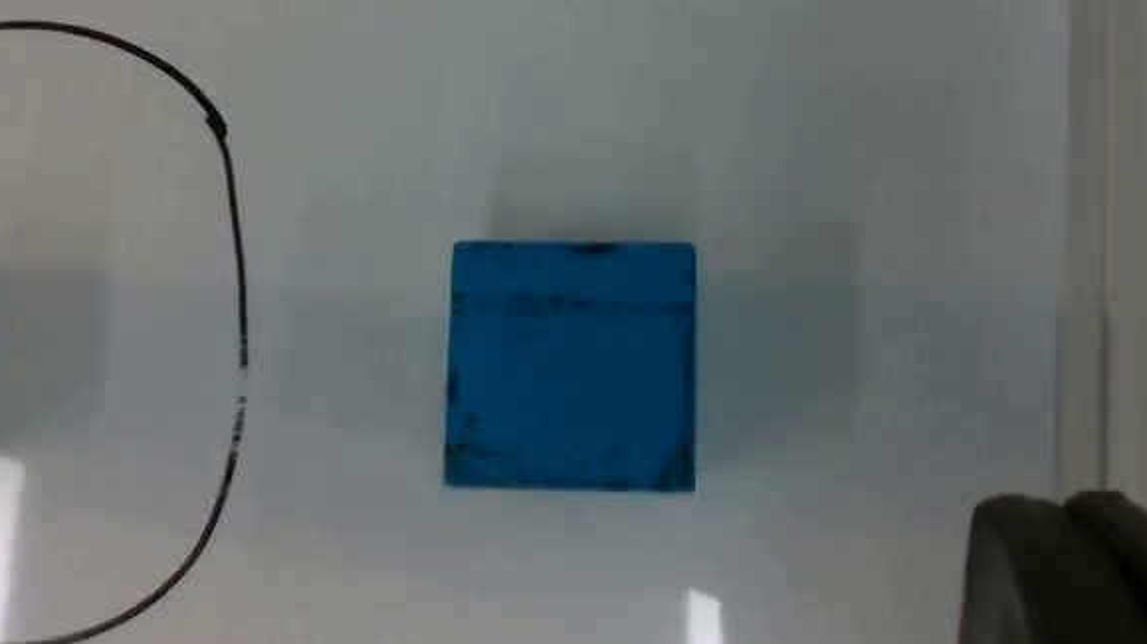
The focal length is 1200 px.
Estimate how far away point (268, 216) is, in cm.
30.4
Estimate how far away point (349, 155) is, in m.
0.305
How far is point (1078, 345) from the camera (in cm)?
28.0
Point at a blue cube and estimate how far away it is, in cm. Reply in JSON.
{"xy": [571, 365], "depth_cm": 23.8}
